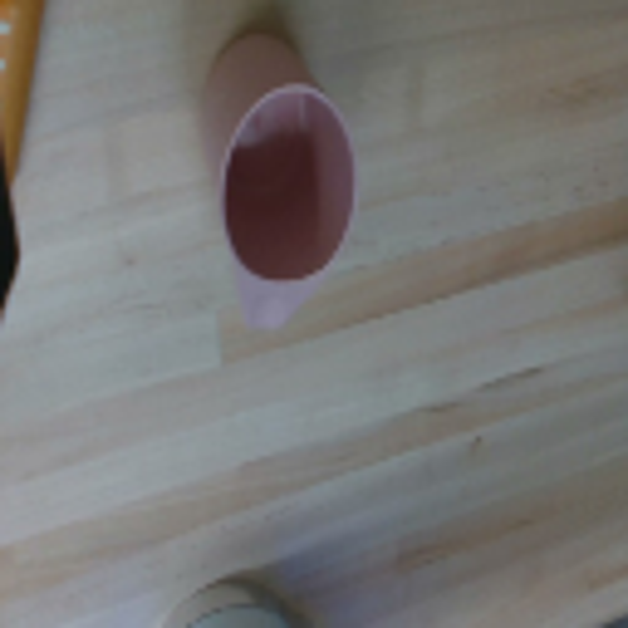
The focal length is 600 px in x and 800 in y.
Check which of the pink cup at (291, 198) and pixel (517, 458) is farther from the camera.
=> Pixel (517, 458)
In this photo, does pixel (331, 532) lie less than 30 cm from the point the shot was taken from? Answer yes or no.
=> No
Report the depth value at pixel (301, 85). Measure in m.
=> Around 0.320 m
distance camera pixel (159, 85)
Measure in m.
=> Around 0.380 m
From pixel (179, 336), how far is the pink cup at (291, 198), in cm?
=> Around 11.5 cm
